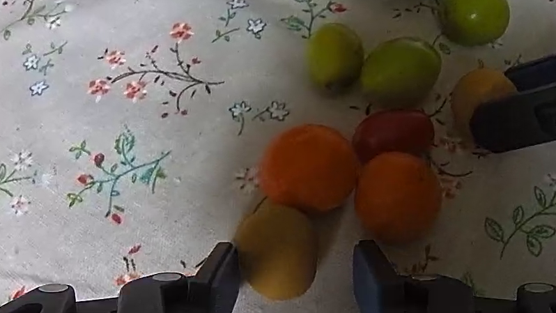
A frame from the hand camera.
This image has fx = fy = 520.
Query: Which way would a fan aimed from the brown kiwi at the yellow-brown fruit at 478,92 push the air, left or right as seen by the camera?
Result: right
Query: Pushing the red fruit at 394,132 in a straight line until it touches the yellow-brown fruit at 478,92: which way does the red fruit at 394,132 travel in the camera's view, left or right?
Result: right
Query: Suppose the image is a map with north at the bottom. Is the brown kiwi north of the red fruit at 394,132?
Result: yes
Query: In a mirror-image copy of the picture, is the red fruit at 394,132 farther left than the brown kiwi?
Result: yes
